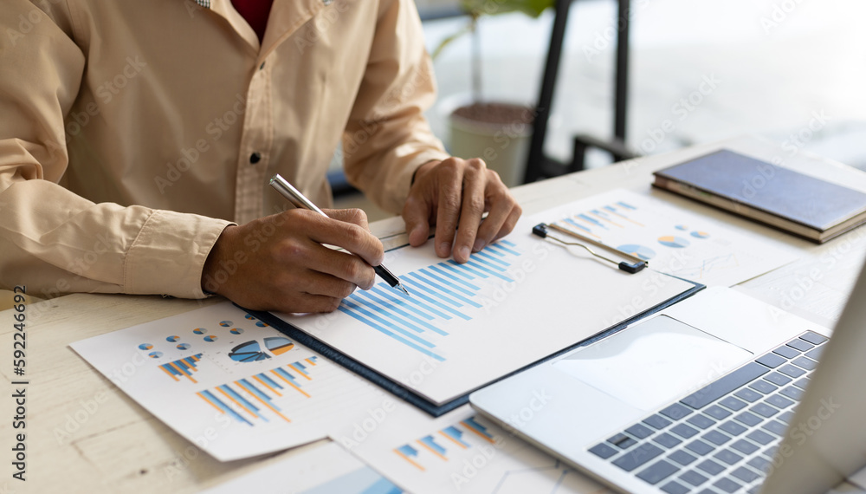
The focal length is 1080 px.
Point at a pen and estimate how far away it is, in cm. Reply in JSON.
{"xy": [311, 206], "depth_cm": 71.9}
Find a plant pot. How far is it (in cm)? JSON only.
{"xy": [494, 136], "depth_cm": 170.5}
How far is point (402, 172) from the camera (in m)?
0.93
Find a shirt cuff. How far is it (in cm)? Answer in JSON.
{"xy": [171, 254], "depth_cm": 69.6}
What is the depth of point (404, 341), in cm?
65.8
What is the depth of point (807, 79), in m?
2.15
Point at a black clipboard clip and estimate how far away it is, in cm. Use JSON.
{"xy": [621, 264], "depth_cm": 75.8}
